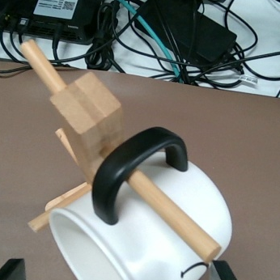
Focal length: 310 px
For alignment with the peg near <169, 214>, how should the TCP move across and up or down in its own frame?
0.024 m right and 0.041 m up to line up with the peg near <169, 214>.
Need to align with the cup near <151, 244>: what's my horizontal and vertical correction?
That's 0.018 m right and 0.017 m up.
